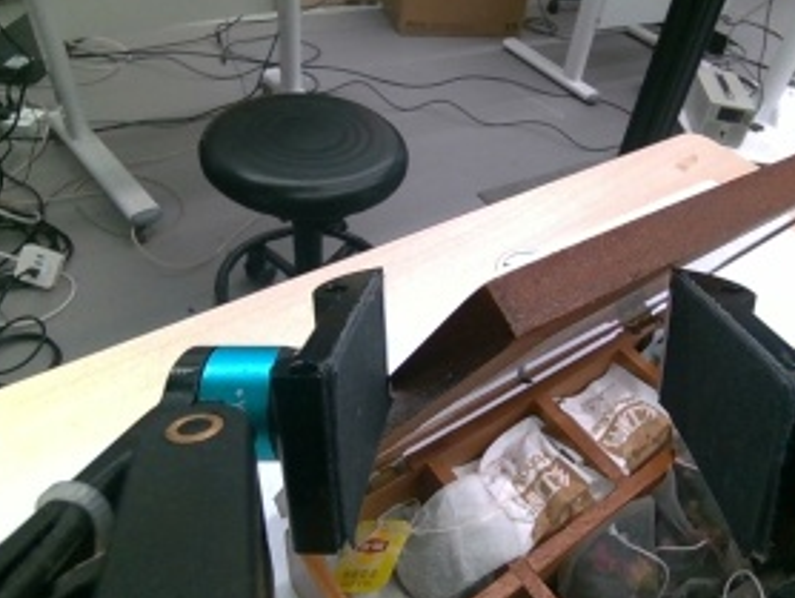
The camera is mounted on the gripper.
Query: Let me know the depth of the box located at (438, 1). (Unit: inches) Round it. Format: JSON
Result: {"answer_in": 89}
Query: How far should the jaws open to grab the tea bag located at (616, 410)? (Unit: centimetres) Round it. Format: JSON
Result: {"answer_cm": 4}
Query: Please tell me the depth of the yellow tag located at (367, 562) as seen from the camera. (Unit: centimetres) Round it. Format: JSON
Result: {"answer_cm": 24}
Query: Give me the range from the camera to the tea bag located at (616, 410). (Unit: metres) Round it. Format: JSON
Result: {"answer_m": 0.30}
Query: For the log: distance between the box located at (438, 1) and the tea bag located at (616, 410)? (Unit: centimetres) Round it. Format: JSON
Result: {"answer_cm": 229}
